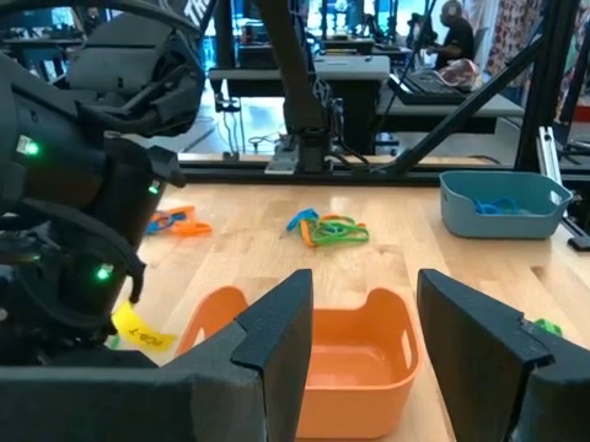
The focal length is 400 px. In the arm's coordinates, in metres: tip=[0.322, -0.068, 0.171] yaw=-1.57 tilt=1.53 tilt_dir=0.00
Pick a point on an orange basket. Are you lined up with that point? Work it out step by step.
Orange basket: at (364, 367)
Going straight down, the gripper lands: below the picture
Offset right in the picture ≈ 0.017 m
Offset up in the picture ≈ 0.151 m
Picture right, in the arm's axes = (cos(yaw), sin(yaw)) = (cos(-1.57), sin(-1.57)) = (0.001, -1.000)
Picture up, in the arm's axes = (-sin(yaw), cos(yaw)) = (1.000, 0.001)
Move = offset right · picture right + offset up · picture up = 0.017 · (0.001, -1.000) + 0.151 · (1.000, 0.001) = (0.151, -0.017) m
Target = tip + move = (0.322, -0.068) + (0.151, -0.017) = (0.473, -0.085) m
Length of the move = √(0.151² + (-0.017)²) = 0.152 m
Lined up (within 0.02 m)? 0.152 ≥ 0.02, so no
